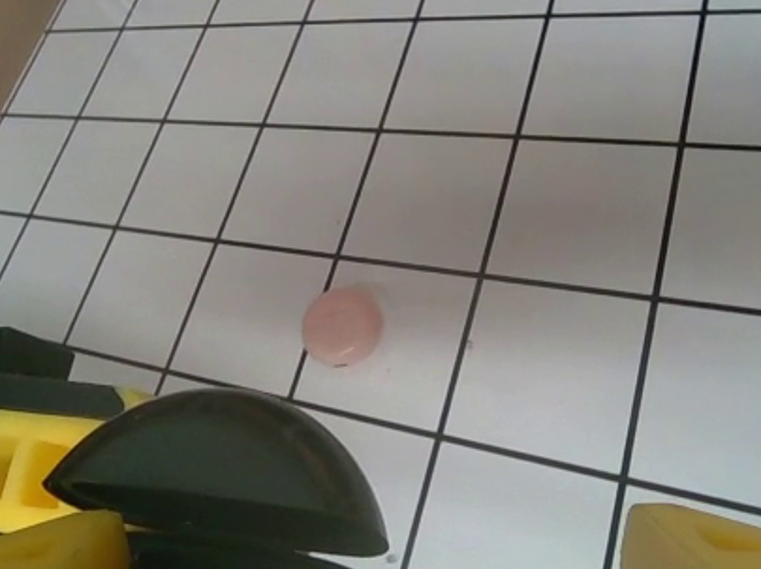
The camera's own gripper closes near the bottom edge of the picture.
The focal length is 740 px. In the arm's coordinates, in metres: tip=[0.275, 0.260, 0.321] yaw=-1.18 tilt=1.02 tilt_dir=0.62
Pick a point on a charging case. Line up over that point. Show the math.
Charging case: pixel (230, 538)
Spot straight below the gripper: (376, 546)
Error right in the picture ≈ -0.020 m
Error up in the picture ≈ 0.002 m
Picture right, in the arm's axes = (cos(yaw), sin(yaw)) = (cos(-1.18), sin(-1.18)) = (0.381, -0.925)
Picture up, in the arm's axes = (-sin(yaw), cos(yaw)) = (0.925, 0.381)
Move = error right * picture right + error up * picture up = -0.020 * (0.381, -0.925) + 0.002 * (0.925, 0.381) = (-0.006, 0.019) m
New position = tip + move = (0.275, 0.260) + (-0.006, 0.019) = (0.269, 0.279) m
Length of the move = sqrt((-0.006)^2 + 0.019^2) = 0.01992 m
Already lined up (within 0.02 m)? 0.01992 < 0.02, so yes
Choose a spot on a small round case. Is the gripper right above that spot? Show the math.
Small round case: pixel (341, 323)
Spot straight below the gripper: (376, 546)
Error right in the picture ≈ -0.128 m
Error up in the picture ≈ 0.181 m
Picture right, in the arm's axes = (cos(yaw), sin(yaw)) = (cos(-1.18), sin(-1.18)) = (0.381, -0.925)
Picture up, in the arm's axes = (-sin(yaw), cos(yaw)) = (0.925, 0.381)
Move = error right * picture right + error up * picture up = -0.128 * (0.381, -0.925) + 0.181 * (0.925, 0.381) = (0.119, 0.187) m
New position = tip + move = (0.275, 0.260) + (0.119, 0.187) = (0.394, 0.447) m
Length of the move = sqrt(0.119^2 + 0.187^2) = 0.222 m
Lined up (within 0.02 m)? 0.222 >= 0.02, so no
